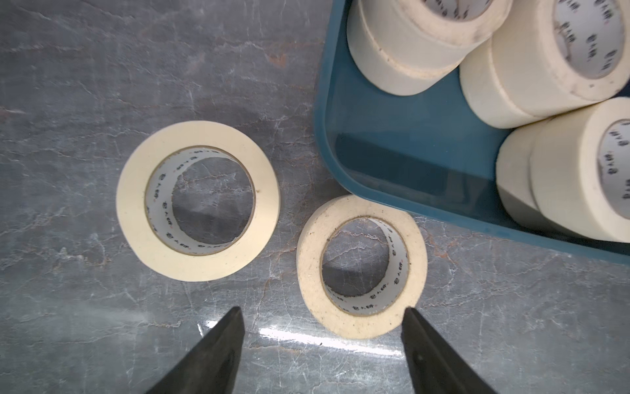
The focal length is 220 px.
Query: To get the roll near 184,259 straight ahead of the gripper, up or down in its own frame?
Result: Down
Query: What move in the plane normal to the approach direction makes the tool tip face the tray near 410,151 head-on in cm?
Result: Right 9.5 centimetres; up 2.1 centimetres
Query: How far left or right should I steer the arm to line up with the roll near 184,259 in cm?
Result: Left 10.2 centimetres
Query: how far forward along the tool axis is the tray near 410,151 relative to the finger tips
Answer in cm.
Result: 16.5 centimetres
